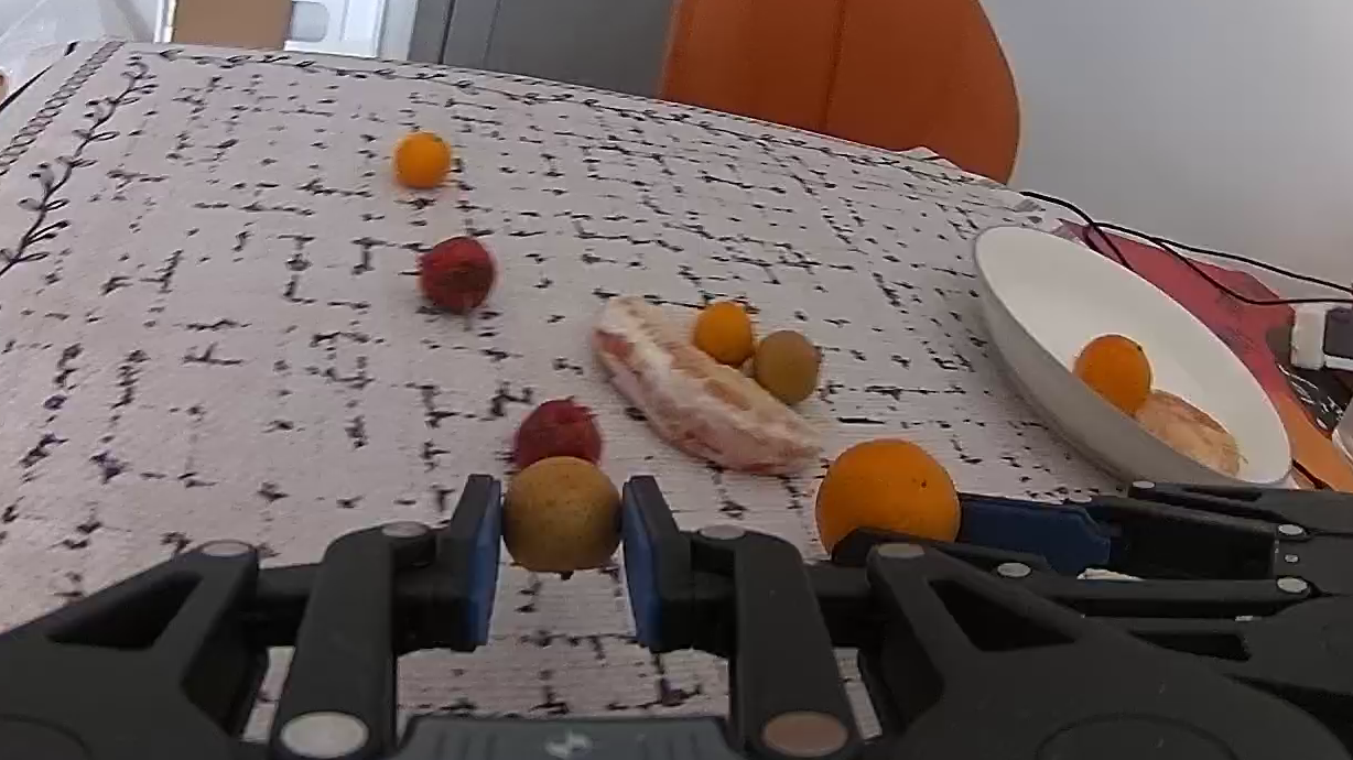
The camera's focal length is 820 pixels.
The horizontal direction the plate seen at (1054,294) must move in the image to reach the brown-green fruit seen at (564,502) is left.
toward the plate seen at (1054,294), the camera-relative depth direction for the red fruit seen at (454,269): farther
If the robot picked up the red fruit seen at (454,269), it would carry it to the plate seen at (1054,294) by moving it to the right in the frame.
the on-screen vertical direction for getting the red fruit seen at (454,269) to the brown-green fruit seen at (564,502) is down
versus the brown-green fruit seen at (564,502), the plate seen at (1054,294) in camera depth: farther
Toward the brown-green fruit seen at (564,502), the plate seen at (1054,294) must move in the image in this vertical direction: down.
